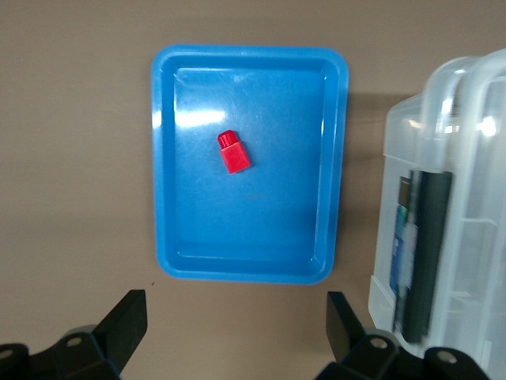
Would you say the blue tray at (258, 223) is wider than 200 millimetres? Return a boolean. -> True
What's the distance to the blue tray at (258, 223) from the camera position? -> ~0.47 metres
